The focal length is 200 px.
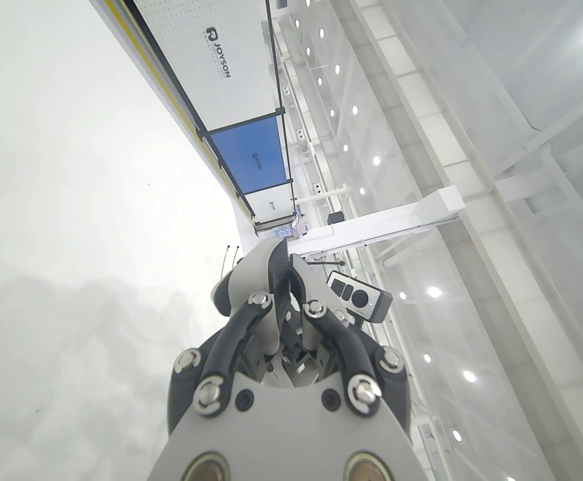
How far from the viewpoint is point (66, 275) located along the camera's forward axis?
0.153m

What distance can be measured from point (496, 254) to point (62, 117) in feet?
10.919

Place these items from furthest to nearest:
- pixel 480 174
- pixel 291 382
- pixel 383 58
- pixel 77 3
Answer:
pixel 383 58 > pixel 480 174 > pixel 77 3 > pixel 291 382

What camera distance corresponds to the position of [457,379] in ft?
10.364

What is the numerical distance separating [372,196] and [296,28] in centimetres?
410.6

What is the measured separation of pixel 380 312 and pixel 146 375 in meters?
0.246

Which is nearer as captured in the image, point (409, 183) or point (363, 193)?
point (409, 183)

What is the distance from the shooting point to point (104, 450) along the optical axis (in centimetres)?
15.1

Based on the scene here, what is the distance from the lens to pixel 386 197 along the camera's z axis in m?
3.791

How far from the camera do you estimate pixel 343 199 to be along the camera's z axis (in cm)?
472.9

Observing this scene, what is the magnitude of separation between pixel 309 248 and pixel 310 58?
4.644 m

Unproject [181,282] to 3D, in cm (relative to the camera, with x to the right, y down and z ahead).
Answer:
(-15.5, 5.9, 30.5)

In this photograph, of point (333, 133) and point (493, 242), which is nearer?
point (493, 242)

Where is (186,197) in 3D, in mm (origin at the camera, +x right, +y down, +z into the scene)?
(-184, -86, 384)

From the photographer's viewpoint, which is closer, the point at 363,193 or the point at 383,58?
the point at 383,58

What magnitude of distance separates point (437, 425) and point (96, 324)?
571.0 cm

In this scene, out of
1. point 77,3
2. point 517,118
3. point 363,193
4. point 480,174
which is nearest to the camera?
point 77,3

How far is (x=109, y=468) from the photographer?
15.1cm

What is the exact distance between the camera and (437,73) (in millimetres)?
2788

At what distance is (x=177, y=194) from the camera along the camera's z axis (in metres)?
0.350

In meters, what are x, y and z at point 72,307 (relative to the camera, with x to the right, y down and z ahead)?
(-0.160, 0.048, 0.153)

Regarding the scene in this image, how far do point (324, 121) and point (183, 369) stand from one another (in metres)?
5.739

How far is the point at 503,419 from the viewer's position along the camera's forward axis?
2.596 metres
